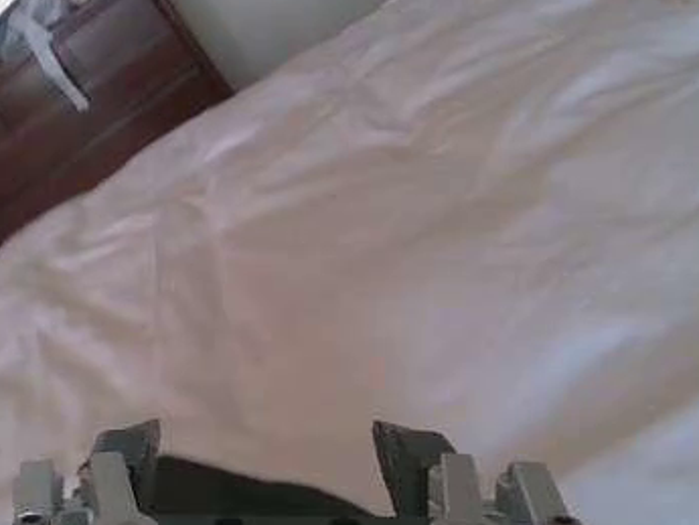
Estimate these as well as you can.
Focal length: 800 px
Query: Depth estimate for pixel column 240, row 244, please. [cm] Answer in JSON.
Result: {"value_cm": 95.2}
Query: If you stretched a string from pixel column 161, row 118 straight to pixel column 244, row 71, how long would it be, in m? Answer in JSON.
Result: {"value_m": 0.603}
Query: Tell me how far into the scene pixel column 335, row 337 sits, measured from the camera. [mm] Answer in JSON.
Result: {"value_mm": 673}
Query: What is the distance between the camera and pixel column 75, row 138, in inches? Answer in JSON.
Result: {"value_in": 113.3}
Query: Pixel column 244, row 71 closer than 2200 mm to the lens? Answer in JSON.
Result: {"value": false}
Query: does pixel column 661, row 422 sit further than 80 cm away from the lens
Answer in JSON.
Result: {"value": false}
